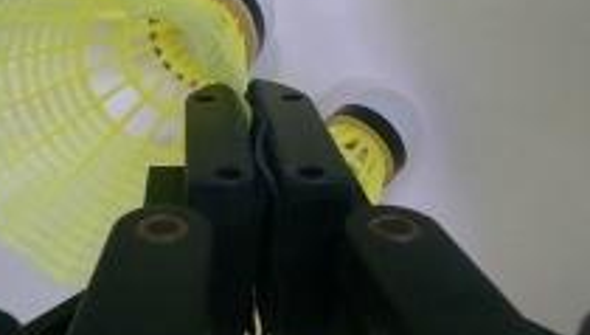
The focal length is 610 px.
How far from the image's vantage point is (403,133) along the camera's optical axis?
0.655 ft

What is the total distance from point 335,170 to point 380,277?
0.95 inches

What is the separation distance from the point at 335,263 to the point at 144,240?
26 millimetres

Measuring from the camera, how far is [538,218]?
22.4 cm

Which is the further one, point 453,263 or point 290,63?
point 290,63

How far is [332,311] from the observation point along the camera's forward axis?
0.089 metres

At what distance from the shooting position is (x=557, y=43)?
0.231 metres

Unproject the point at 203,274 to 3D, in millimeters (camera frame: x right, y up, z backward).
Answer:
(-11, -12, -71)

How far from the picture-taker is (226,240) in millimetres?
88

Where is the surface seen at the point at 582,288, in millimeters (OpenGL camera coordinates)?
(97, -41, -226)

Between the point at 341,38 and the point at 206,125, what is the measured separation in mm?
111

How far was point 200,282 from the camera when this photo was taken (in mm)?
69

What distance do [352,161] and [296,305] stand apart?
9.1 cm

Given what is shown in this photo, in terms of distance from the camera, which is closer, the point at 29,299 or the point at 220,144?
the point at 220,144

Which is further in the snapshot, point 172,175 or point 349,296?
point 172,175

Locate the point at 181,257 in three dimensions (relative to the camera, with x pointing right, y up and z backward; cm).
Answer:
(-1.4, -1.1, -7.3)

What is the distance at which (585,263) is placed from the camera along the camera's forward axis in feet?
0.745

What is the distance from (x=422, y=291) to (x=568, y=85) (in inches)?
7.30

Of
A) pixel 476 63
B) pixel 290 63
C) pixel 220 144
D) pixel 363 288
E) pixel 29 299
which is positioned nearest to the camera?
pixel 363 288

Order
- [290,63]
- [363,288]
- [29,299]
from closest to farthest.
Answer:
[363,288]
[29,299]
[290,63]

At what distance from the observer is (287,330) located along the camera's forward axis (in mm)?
90

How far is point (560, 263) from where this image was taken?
0.225 meters

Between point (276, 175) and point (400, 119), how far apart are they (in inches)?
4.53
